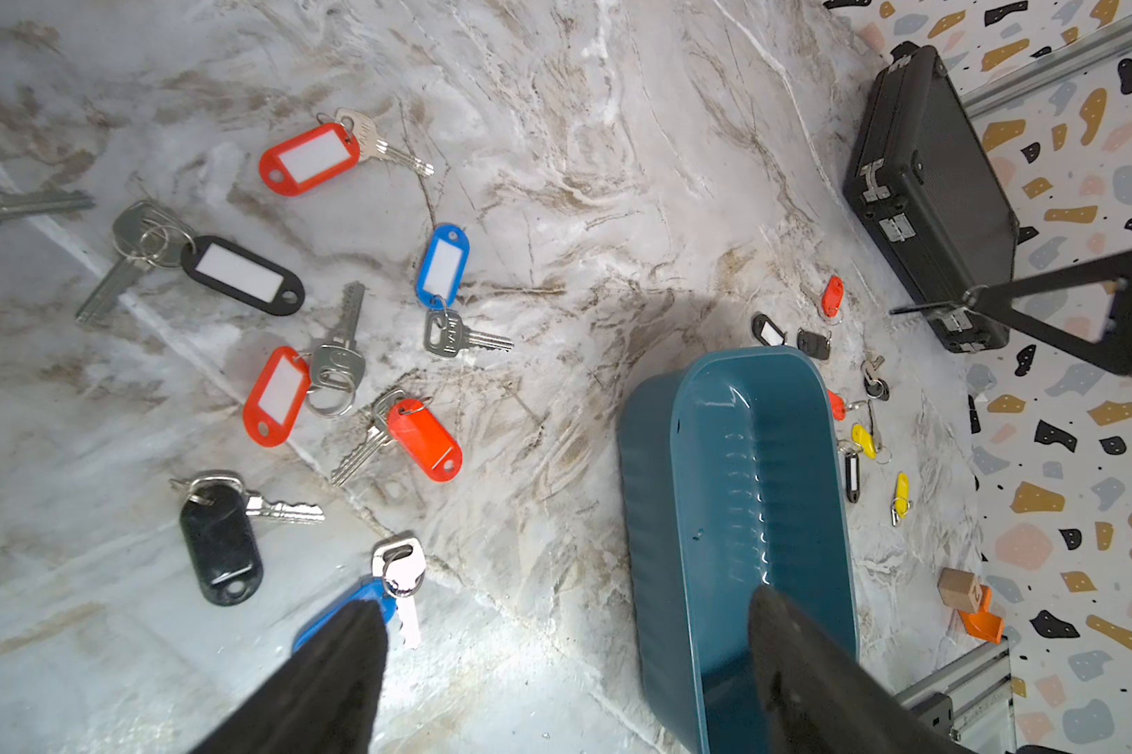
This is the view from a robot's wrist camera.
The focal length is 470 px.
### how long the red-tagged key at pixel (x=315, y=155) in real life
Use mm.
47 mm

### As seen in the photo, which lies farther from the camera: the red-tagged key at pixel (x=315, y=155) or the yellow-tagged key at pixel (x=901, y=504)?
the yellow-tagged key

